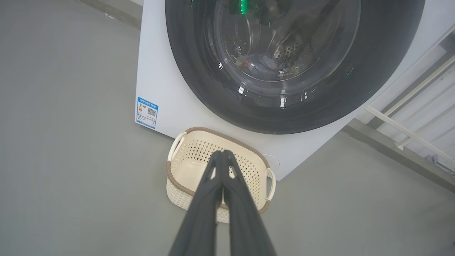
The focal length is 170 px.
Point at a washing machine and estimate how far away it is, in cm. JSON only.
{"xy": [249, 56], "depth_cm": 42.5}
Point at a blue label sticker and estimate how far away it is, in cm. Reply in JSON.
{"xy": [147, 108], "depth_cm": 54.6}
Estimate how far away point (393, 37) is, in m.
0.292
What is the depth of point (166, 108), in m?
0.531
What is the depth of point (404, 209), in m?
0.890
